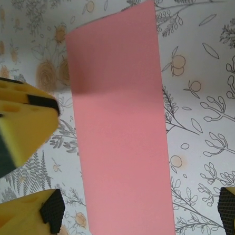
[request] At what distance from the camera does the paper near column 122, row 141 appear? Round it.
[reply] 18 centimetres.
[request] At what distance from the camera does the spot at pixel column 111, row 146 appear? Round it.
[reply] 19 centimetres.
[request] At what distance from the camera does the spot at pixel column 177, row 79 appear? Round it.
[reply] 14 centimetres.
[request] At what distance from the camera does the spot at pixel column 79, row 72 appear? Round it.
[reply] 20 centimetres.
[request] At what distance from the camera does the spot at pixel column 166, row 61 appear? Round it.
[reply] 14 centimetres.
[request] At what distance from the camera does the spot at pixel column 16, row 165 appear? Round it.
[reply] 13 centimetres.
